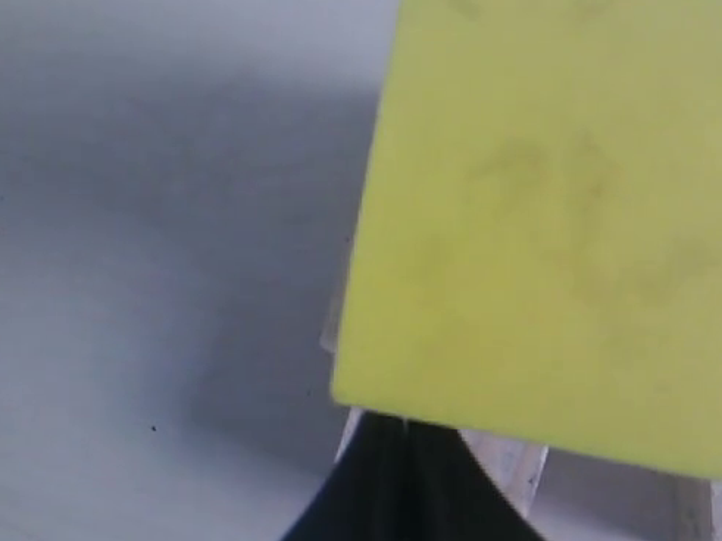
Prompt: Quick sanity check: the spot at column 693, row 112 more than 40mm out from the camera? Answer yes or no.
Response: Yes.

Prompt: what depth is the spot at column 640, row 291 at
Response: 87mm.

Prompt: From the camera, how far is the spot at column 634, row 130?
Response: 88mm.

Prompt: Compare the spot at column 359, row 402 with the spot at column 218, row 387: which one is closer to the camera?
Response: The spot at column 359, row 402.

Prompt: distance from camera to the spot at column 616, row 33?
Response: 90mm.

